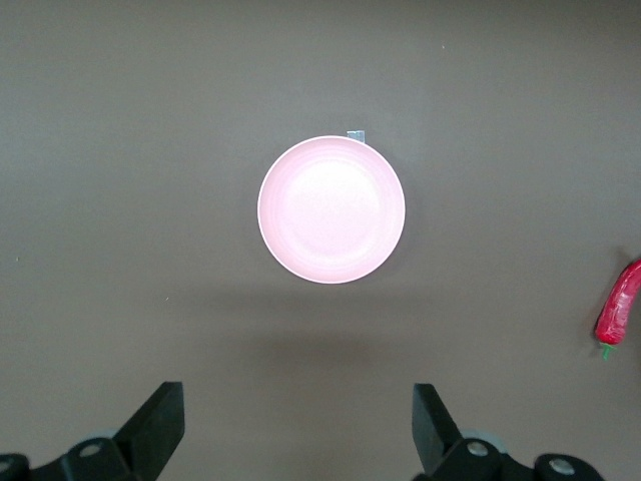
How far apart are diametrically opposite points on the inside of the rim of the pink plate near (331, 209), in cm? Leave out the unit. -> 18.3
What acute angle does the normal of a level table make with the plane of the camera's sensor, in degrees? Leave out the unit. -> 85
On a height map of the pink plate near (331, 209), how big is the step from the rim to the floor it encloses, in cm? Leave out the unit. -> 1.3
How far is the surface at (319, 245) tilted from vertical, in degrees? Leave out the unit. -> 89
